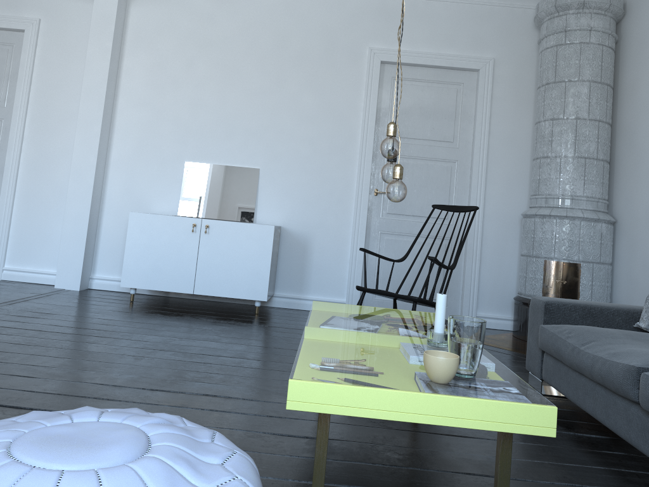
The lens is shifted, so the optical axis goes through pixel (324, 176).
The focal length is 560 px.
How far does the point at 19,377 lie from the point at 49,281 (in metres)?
2.99

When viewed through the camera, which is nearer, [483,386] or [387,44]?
[387,44]

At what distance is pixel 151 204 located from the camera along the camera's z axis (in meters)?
5.15

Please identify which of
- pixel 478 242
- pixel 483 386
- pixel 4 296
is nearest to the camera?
pixel 4 296

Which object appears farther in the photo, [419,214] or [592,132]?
[419,214]

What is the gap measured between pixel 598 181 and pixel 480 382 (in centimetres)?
447

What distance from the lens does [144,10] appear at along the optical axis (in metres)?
5.33

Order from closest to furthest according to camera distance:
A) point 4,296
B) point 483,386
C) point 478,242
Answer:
point 4,296, point 478,242, point 483,386

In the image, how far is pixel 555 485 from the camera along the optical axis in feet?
5.86

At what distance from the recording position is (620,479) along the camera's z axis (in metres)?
1.88

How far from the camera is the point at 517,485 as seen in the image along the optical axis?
1759 mm

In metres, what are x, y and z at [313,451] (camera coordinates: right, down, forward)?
(-0.04, 0.92, 1.88)

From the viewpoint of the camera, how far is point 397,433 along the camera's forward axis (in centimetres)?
212

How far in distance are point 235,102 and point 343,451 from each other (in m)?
3.82

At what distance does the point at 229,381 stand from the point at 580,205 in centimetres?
318

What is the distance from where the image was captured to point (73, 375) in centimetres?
245

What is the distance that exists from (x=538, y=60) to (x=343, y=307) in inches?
128

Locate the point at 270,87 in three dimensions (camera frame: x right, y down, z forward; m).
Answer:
(-0.51, -0.84, 5.24)

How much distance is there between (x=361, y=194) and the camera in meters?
5.10

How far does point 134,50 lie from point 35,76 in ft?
3.15

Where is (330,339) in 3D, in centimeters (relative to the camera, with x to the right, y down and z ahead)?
(7, 200, 688)

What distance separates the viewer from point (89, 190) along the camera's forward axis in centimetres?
498

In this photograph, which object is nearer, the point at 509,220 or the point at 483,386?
the point at 509,220
